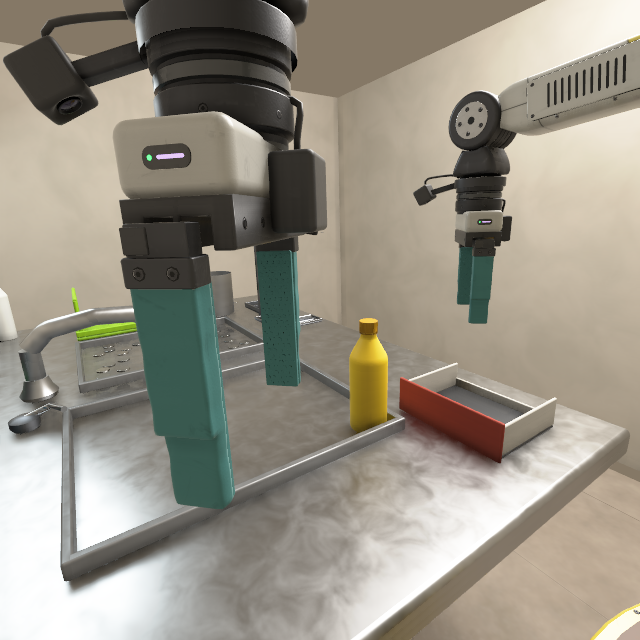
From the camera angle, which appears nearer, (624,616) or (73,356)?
(624,616)

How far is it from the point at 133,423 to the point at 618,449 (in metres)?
1.163

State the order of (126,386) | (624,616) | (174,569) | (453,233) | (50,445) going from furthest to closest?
1. (453,233)
2. (126,386)
3. (50,445)
4. (174,569)
5. (624,616)

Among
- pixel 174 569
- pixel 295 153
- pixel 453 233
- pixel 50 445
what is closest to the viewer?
pixel 295 153

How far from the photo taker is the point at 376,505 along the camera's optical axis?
675 mm

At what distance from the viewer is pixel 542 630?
125.4cm

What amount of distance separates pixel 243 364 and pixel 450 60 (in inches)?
97.80

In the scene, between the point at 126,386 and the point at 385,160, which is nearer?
the point at 126,386

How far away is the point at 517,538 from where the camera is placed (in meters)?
0.642

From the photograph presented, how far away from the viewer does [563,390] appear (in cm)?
224.2

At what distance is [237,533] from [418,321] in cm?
269.3

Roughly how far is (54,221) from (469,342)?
9.808 ft

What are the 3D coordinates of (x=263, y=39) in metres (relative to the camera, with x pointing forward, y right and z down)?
(0.152, -0.023, -0.113)

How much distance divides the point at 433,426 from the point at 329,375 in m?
0.357

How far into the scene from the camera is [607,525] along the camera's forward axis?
165.7cm

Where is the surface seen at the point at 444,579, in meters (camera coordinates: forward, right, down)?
(0.541, 0.179, 0.372)

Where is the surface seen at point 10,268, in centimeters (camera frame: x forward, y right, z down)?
(245.2, -201.3, -33.5)

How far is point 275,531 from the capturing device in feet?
2.056

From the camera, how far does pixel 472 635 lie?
1246mm

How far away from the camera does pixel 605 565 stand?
1473 mm

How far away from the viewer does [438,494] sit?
27.41 inches

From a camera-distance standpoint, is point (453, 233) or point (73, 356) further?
point (453, 233)

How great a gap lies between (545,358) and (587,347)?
247 millimetres
